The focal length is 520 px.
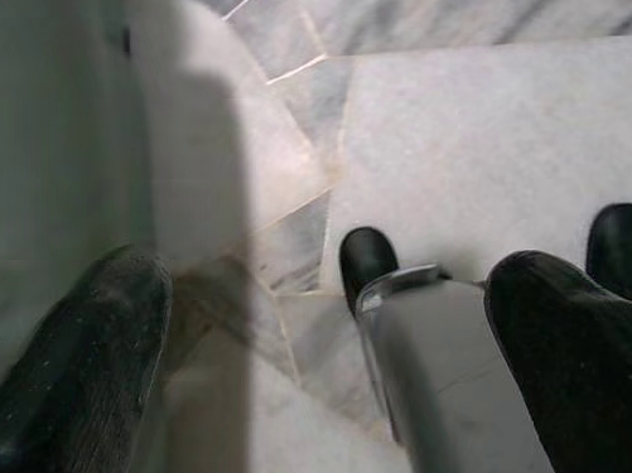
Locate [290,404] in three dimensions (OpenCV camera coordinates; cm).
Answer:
(-3.4, 22.1, 66.8)

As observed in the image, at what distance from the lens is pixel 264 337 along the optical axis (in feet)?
2.17

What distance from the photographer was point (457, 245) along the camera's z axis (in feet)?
2.07

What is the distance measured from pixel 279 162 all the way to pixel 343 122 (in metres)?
0.09

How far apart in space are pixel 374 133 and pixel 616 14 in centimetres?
30.9

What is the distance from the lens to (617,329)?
72 millimetres

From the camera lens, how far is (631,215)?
2.002 feet

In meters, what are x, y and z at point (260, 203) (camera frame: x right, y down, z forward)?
(-0.071, -0.041, 0.650)

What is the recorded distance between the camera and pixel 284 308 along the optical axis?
2.151 ft

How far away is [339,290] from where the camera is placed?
2.121 ft

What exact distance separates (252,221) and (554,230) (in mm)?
368

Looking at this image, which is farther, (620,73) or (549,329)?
(620,73)

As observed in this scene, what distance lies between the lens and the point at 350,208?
0.64 metres

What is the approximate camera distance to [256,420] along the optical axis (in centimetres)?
67.6

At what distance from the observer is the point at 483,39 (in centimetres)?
61.6

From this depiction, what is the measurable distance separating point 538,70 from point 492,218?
18.3 centimetres

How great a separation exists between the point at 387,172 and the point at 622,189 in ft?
0.91

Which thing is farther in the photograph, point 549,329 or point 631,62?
point 631,62

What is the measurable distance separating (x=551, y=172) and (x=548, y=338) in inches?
23.43

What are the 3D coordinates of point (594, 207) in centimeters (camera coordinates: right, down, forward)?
(33.2, -3.4, 61.9)
